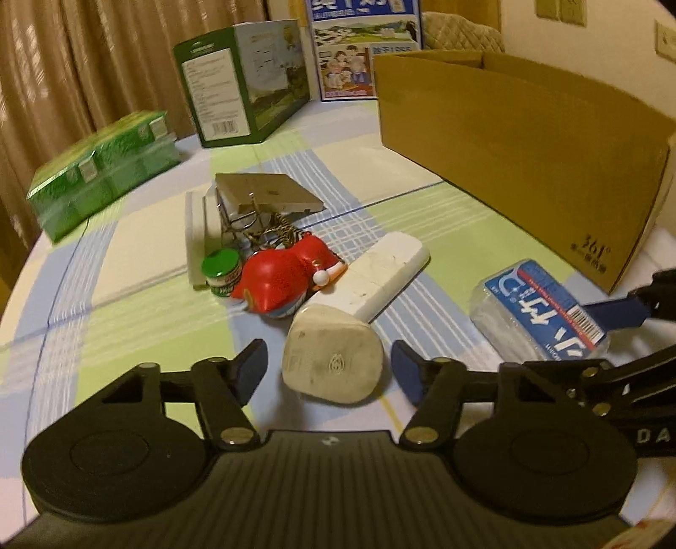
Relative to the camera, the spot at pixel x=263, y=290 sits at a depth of 18.7 cm.
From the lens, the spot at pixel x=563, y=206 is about 19.0 cm away.
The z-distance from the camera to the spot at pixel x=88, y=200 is 37.0 cm.
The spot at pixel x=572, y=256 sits 19.9 cm from the camera.
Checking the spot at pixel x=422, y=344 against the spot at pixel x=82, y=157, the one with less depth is the spot at pixel x=422, y=344.
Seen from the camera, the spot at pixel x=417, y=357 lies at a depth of 12.0 cm.
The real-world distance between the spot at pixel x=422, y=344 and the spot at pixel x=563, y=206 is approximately 15.4 cm.
